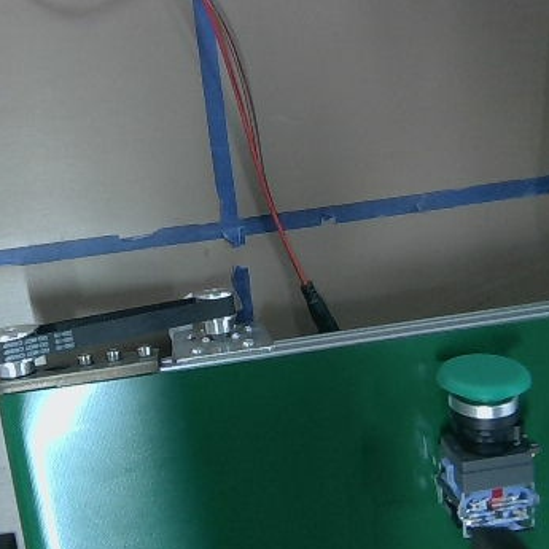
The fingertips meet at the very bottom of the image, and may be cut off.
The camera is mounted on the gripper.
Still short of the green button at (479, 377) after the jaws advance 7.1 centimeters straight ahead?
Answer: yes
How far must I translate sideways so my jaws align with the green button at (479, 377)?
Answer: right by 11.8 centimeters
